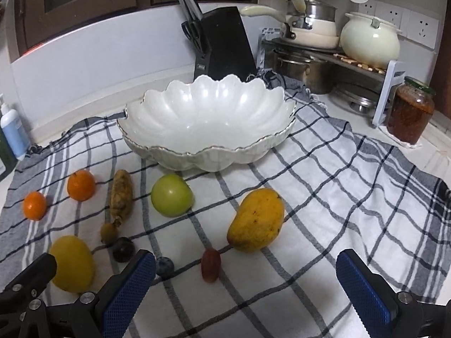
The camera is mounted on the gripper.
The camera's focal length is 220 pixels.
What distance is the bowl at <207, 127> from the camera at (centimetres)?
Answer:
38.9 cm or so.
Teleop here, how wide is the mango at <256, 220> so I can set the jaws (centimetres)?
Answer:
Probably around 4.9 cm.
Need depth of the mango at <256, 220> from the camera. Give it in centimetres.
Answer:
The camera is 21.2 cm from the mango at <256, 220>.
